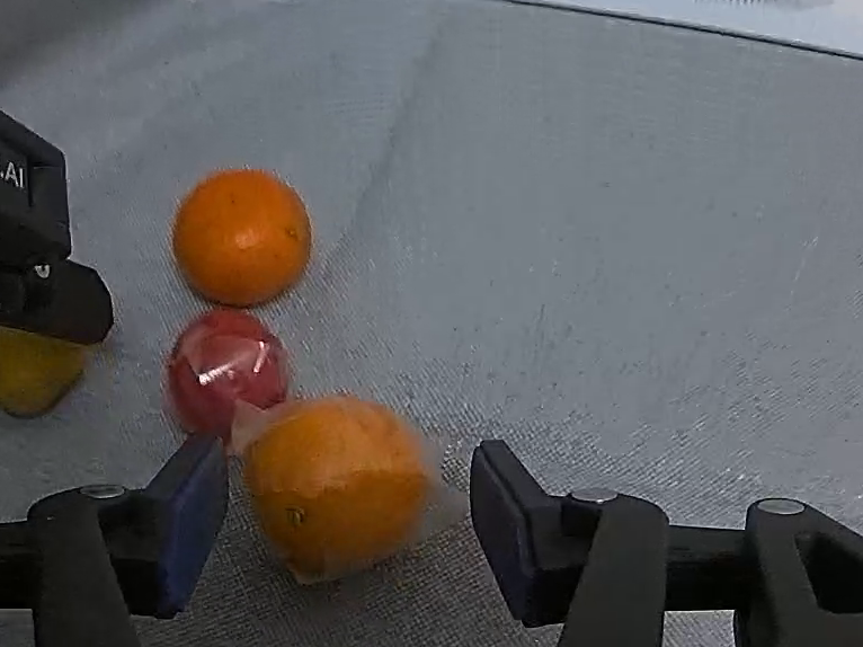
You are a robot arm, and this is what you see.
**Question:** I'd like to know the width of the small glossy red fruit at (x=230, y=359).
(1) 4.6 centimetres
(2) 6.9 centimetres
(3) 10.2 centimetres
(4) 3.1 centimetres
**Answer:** (4) 3.1 centimetres

